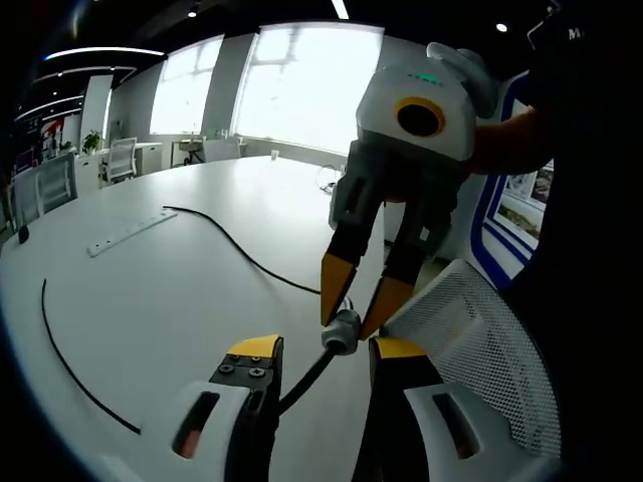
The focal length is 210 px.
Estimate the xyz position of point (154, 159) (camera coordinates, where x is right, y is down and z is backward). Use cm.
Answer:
(-272.8, -135.1, -237.1)

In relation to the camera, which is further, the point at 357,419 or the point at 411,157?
the point at 357,419

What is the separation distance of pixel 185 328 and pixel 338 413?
22.0cm

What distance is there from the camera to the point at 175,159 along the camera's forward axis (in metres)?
2.623

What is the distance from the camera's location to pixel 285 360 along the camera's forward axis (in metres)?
0.233

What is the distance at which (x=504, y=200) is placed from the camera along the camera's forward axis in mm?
1353

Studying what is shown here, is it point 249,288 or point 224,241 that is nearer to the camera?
point 249,288

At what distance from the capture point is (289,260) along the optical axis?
0.435 metres

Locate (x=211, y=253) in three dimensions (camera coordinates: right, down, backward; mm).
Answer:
(-231, 20, -387)

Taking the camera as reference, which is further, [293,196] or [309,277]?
[293,196]

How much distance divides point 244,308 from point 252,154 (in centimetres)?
272.3

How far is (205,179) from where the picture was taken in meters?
0.848

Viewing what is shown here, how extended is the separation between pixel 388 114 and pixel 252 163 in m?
1.562

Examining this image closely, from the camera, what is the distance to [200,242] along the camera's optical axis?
408 millimetres

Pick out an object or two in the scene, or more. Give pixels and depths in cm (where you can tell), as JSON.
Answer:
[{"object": "cable", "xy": [302, 380]}, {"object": "gland", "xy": [341, 332], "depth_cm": 11.8}]

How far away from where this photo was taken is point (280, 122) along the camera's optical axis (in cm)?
233.7

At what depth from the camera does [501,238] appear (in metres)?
1.359

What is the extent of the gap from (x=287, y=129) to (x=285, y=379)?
8.869 feet
